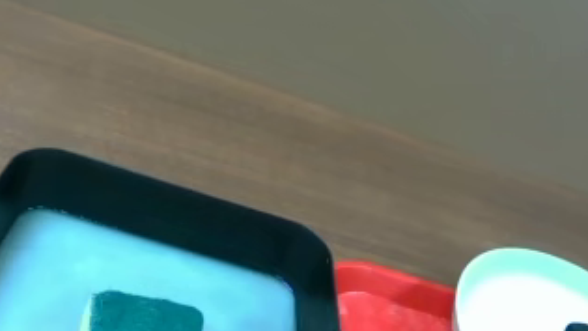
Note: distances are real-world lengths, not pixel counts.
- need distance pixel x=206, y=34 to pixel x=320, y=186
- 20.8 cm
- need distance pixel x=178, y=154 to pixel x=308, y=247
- 14.8 cm
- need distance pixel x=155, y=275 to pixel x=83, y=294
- 4.4 cm
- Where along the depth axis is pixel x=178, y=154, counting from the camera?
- 45.8 cm
